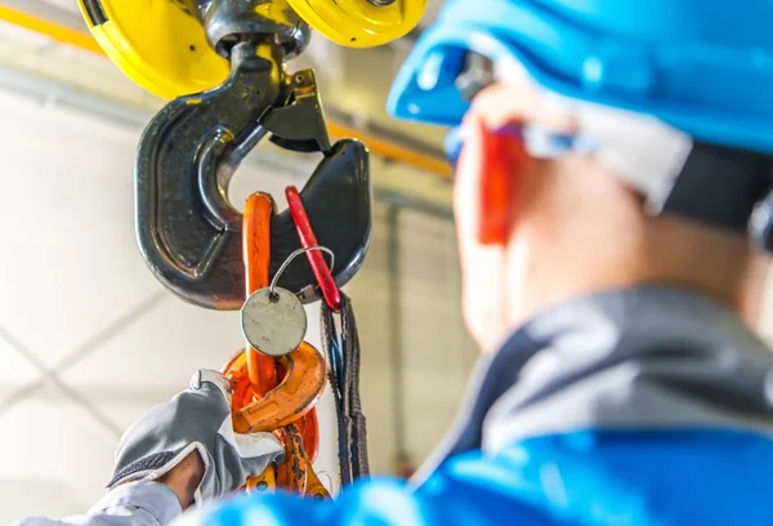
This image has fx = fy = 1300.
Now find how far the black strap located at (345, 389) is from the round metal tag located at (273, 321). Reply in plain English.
I get 88 millimeters.

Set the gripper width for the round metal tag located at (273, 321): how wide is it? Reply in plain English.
Around 57 millimeters, I'd say.

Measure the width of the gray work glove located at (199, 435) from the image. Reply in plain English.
The gray work glove located at (199, 435): about 112 millimeters.

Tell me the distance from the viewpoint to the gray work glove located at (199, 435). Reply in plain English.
1124 millimeters or so.

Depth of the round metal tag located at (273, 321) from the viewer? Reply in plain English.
1141 millimeters, roughly.

